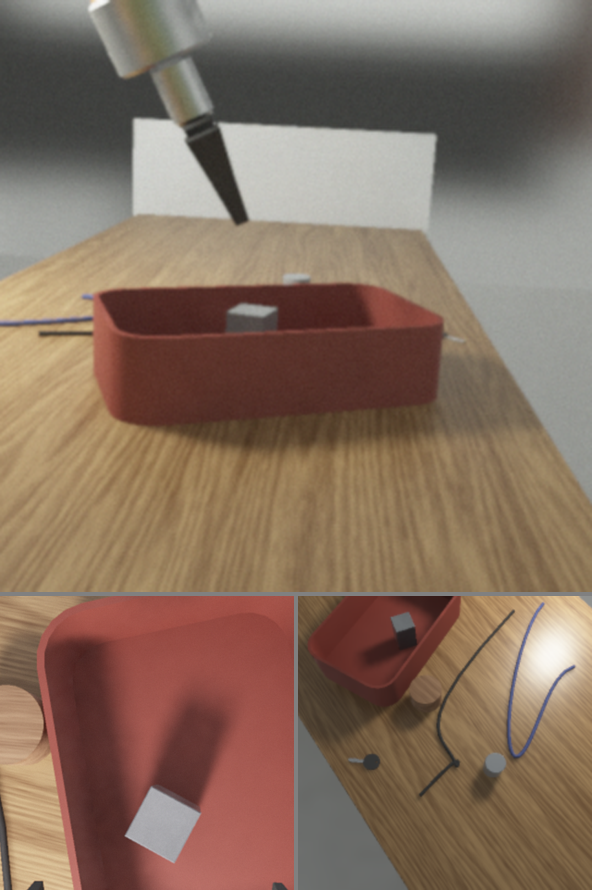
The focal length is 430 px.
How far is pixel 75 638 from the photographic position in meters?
0.281

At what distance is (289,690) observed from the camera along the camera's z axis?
29.4 cm

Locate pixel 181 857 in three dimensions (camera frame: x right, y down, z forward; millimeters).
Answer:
(24, 78, 294)

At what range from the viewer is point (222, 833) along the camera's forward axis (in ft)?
0.958

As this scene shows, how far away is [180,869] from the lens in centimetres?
29.3

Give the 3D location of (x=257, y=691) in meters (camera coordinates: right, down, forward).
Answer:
(0.075, -0.035, 0.297)

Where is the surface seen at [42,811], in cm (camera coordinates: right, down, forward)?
(-7.6, 4.9, 31.0)

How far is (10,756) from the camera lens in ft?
0.923

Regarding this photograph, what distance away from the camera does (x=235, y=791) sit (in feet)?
0.962

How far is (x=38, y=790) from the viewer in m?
0.311

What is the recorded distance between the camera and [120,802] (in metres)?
0.301

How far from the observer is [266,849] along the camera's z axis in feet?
0.946
